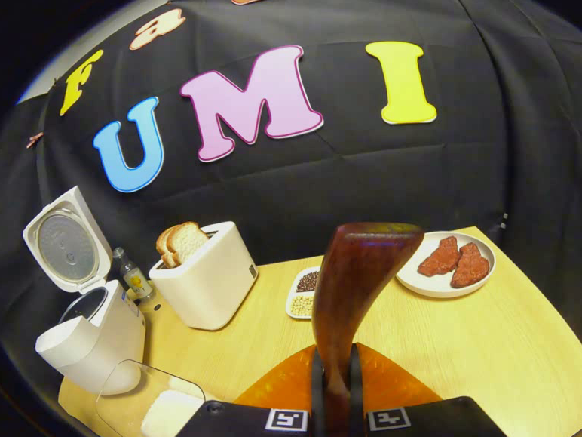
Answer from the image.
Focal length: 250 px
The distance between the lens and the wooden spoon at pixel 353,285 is 3.1 inches.
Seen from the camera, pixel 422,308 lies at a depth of 12.3 inches.
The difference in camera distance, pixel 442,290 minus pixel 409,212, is -12.5 inches.
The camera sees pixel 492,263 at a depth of 11.8 inches.
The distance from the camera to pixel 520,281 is 9.9 inches.
